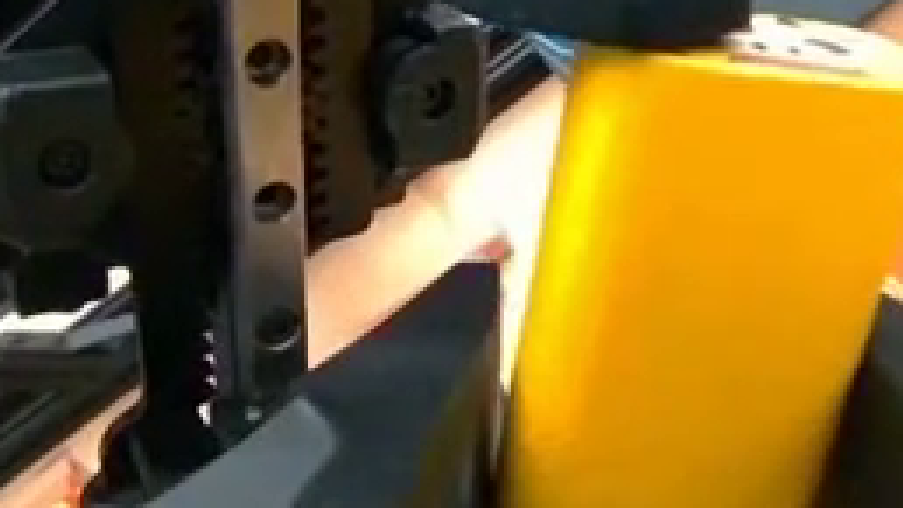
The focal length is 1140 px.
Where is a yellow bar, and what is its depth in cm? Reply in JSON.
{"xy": [736, 155], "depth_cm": 7.3}
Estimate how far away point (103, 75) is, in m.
0.14
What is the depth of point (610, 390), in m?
0.08
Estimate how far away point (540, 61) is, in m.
0.64
